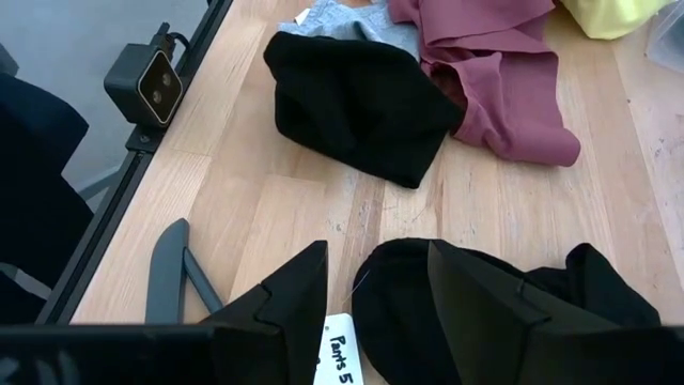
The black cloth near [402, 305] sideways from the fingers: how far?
25 mm right.
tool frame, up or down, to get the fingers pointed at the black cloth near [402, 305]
Down.
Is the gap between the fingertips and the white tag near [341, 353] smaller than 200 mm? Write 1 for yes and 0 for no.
1
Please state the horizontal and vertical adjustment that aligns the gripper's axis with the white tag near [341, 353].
11 mm left; 114 mm down.
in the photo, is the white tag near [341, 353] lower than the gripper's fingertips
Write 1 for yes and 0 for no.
1.
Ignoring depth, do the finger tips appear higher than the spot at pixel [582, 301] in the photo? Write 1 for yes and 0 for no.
1.
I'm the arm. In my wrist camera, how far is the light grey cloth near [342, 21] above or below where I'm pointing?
89 mm up.
